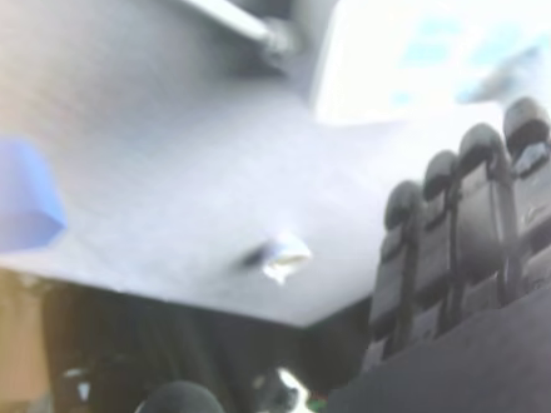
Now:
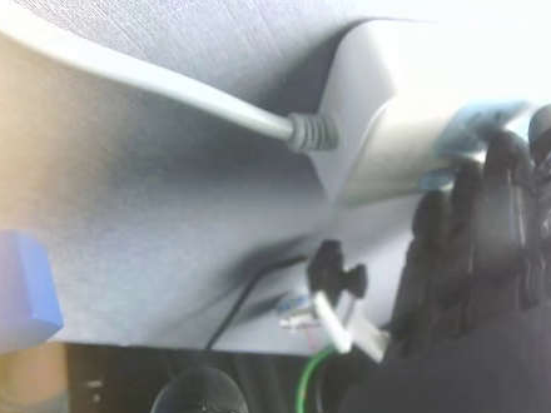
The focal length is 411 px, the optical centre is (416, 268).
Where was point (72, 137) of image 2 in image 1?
[72, 34]
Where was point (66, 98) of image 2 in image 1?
out of view
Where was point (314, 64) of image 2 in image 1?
out of view
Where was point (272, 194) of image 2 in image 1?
[252, 119]
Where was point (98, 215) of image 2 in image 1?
[93, 127]
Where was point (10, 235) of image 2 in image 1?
[14, 139]
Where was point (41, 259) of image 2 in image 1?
[43, 165]
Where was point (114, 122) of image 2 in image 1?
[109, 21]
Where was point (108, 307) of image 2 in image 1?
[101, 240]
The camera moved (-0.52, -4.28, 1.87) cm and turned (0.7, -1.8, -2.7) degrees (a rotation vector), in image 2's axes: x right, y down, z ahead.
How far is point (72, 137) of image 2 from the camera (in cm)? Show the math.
Match in image 1: (72, 34)
Lens distortion: too large to triangulate
Estimated depth ≈ 11.8 cm
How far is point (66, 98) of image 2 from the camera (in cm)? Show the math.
Match in image 1: out of view, so can't triangulate
Estimated depth ≈ 10.7 cm
